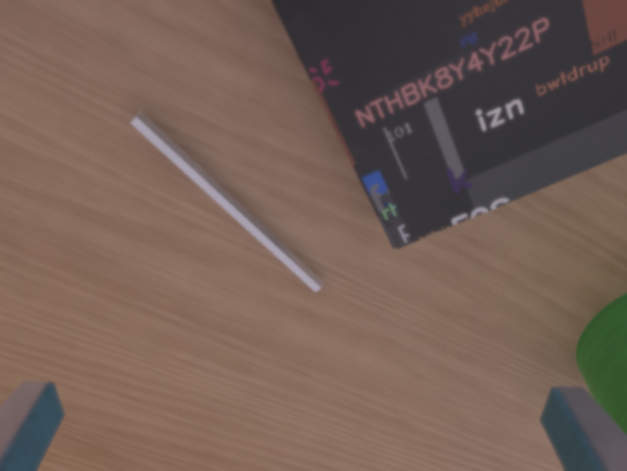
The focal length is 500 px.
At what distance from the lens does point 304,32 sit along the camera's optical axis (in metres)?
0.107

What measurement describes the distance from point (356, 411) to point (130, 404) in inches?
3.35

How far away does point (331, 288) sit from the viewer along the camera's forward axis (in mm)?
163

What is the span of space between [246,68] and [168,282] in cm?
7.2

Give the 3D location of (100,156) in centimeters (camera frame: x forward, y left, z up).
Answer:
(13.7, 5.9, 2.2)

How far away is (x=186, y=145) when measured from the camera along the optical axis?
5.36 inches

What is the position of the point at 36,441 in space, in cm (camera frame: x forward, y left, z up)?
(7.8, 4.3, -3.2)

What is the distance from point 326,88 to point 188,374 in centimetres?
11.7

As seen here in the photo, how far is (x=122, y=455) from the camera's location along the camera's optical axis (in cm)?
20.3

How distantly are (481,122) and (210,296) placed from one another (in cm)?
9.7

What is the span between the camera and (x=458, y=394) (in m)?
0.191

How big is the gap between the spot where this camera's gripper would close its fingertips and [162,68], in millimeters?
88

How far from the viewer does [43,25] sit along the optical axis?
11.9 cm

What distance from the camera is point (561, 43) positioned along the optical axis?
110 mm

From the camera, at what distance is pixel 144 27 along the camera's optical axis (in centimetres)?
12.0

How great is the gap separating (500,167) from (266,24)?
0.218 feet

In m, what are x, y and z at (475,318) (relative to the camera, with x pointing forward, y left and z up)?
(0.172, -0.054, -0.028)

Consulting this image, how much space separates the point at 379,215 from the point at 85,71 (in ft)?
0.272

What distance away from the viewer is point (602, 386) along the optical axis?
0.528 feet

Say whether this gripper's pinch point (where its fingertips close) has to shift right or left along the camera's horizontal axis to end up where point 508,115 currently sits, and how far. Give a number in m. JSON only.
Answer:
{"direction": "right", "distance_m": 0.047}
